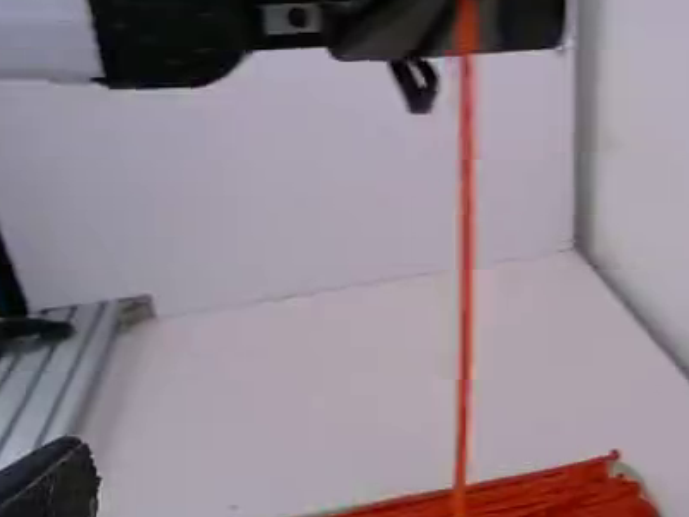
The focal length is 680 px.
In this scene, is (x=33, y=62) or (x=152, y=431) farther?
(x=152, y=431)

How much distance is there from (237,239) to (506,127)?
0.393m

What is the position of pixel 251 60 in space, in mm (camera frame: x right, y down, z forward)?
(-111, -241, 822)

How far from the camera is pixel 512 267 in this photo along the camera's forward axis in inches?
38.08

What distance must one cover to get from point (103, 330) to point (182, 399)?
0.165 metres

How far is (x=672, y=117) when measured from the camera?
701mm

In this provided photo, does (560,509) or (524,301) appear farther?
(524,301)

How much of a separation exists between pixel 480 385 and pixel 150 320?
47.2 centimetres

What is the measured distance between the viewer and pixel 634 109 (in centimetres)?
78.0

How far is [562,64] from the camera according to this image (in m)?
0.859

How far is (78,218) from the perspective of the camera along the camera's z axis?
89.7 centimetres

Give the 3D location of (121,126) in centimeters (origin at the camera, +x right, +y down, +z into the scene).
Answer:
(-27.2, -16.3, 84.8)

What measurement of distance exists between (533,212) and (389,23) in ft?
2.683

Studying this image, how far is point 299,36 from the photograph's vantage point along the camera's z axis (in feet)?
0.672

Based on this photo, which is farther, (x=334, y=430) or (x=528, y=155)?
(x=528, y=155)

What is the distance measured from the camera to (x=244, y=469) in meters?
0.691

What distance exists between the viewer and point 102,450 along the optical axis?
744mm
